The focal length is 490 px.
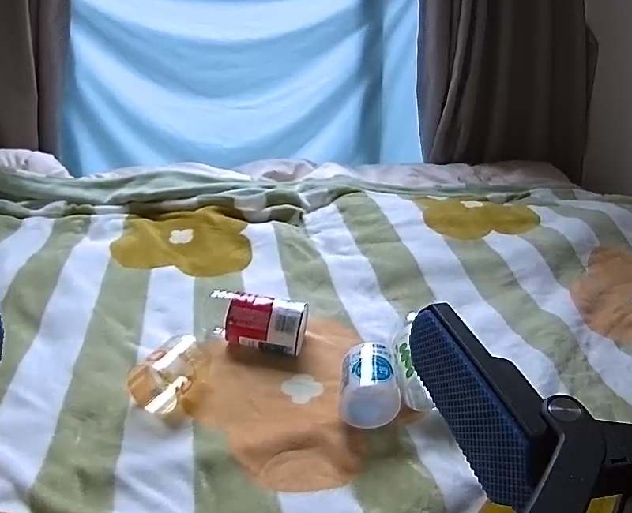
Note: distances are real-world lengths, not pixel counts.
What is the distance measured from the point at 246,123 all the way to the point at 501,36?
80.7cm

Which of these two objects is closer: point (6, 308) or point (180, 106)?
point (6, 308)

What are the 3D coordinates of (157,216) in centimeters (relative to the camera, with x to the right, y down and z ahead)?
(-30.2, -7.4, 89.7)

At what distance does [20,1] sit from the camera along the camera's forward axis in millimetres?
888

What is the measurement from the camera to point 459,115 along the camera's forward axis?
132.1 centimetres

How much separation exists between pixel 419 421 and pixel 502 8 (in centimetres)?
121.3

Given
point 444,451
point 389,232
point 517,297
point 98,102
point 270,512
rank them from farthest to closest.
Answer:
point 98,102 > point 389,232 > point 517,297 > point 444,451 > point 270,512

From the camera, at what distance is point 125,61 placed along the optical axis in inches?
47.71

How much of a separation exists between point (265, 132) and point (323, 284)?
0.78m

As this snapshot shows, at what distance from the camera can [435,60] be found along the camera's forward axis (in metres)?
1.27

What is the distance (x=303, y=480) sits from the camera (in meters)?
0.42

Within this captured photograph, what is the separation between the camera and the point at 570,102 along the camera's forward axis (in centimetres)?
136.4

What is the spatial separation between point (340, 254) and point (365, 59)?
0.80 meters

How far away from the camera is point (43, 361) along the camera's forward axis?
1.673 ft

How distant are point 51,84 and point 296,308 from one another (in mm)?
969

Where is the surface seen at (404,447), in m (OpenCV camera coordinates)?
(0.094, 0.189, 0.451)

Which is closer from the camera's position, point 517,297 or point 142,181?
point 517,297

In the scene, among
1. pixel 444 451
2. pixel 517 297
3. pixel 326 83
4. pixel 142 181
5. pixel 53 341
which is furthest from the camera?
pixel 326 83

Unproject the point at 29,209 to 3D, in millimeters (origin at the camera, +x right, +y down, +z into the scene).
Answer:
(-554, -77, 831)

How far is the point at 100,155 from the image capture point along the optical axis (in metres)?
1.30

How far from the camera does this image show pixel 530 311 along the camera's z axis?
2.215 ft

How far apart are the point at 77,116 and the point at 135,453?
1.14m

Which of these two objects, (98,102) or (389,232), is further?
(98,102)
